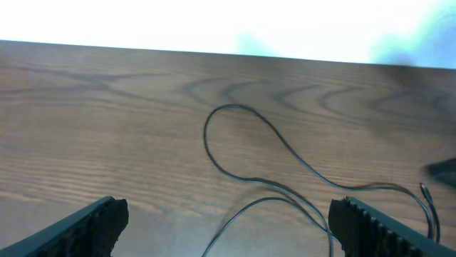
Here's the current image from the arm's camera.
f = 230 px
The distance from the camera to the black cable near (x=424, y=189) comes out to 42.5 cm.
